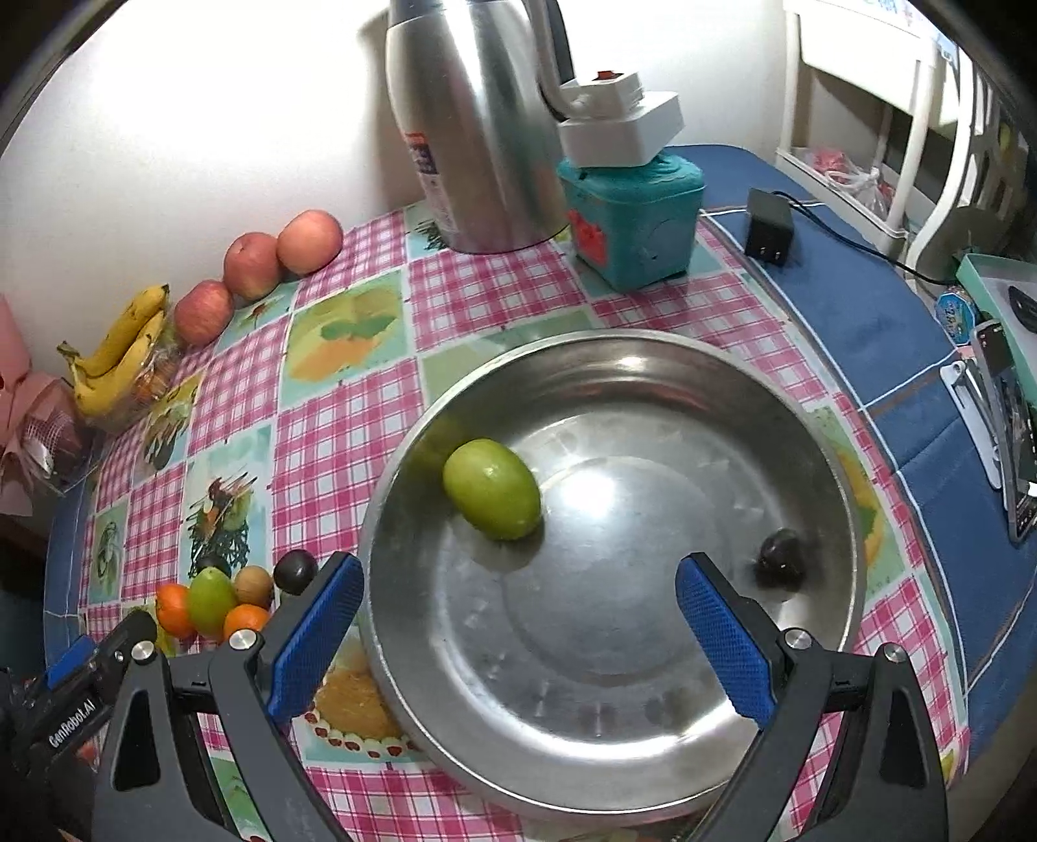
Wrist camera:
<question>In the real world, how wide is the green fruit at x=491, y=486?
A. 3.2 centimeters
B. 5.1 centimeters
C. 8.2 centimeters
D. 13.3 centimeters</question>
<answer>B.</answer>
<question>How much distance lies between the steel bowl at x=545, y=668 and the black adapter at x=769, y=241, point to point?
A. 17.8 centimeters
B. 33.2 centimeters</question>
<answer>B.</answer>
